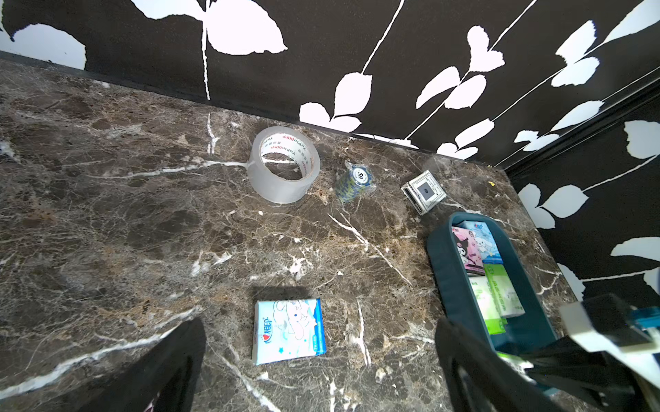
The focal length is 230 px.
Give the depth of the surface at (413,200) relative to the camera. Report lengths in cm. approx. 45.4 cm
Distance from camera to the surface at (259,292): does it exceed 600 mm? no
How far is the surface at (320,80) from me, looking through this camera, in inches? approx. 15.7 in
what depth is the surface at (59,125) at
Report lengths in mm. approx. 261 mm
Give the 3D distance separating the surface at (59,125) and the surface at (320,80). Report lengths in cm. approx. 34.3 cm
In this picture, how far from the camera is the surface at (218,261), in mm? approx. 268 mm
